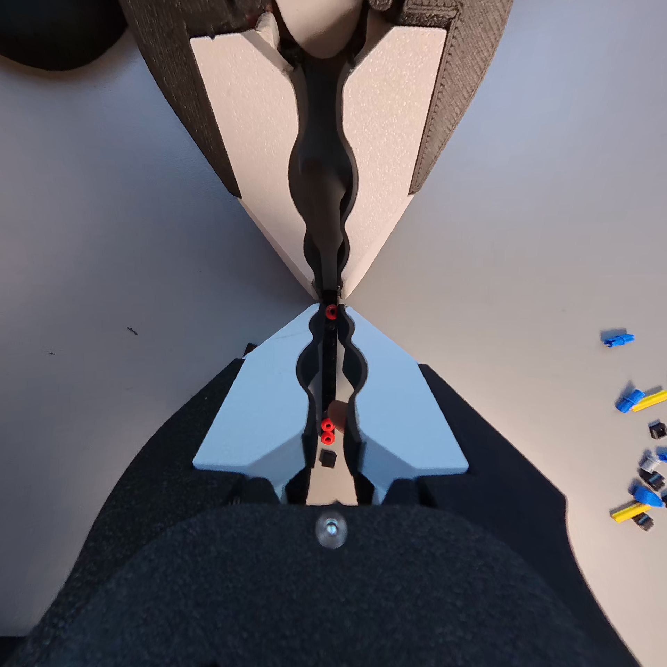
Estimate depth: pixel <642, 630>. about 19.9cm
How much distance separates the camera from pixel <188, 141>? about 14.1cm
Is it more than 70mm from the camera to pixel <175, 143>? yes
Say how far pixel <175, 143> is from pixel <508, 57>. about 17.3cm
